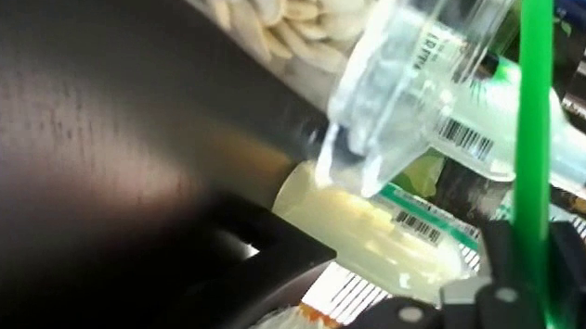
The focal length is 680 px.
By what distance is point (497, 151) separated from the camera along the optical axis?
0.27 meters

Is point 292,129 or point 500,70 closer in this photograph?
point 500,70

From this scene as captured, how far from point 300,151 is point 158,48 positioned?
0.625ft

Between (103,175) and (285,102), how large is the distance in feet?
0.41

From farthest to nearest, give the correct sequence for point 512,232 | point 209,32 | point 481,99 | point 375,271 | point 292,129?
point 375,271, point 292,129, point 481,99, point 209,32, point 512,232

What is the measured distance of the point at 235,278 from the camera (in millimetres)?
307

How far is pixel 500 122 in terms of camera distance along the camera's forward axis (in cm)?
26.2

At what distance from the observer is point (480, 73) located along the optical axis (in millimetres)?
265

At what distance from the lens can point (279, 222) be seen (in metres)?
0.37

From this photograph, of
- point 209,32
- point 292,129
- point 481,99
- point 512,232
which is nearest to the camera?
point 512,232

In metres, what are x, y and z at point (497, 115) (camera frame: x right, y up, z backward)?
(0.081, 0.020, -0.262)

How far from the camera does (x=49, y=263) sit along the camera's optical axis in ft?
0.64

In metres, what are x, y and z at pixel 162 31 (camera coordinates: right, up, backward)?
(-0.032, 0.034, -0.184)

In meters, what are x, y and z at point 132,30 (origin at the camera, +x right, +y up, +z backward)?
(-0.037, 0.032, -0.172)

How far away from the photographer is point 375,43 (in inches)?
5.88

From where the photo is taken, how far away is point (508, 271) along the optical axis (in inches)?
5.27

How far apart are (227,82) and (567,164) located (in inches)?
5.48

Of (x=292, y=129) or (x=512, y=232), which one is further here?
(x=292, y=129)

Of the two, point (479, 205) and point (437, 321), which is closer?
point (437, 321)

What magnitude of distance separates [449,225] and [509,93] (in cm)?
15.7

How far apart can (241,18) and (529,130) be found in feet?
0.22

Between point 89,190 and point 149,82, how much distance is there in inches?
1.31

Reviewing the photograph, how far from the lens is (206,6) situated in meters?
0.15
